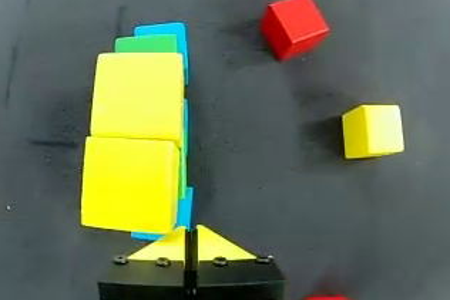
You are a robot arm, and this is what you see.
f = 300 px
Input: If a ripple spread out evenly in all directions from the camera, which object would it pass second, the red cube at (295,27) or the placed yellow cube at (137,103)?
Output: The red cube.
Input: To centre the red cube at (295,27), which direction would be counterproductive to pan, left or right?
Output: Left.
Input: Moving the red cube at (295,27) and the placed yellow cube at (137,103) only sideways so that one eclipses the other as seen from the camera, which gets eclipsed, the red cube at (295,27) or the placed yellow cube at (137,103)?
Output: The red cube.
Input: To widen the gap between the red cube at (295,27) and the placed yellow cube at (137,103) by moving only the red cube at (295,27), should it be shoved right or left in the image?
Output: Right.
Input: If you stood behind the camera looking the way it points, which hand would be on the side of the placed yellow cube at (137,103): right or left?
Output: Left.
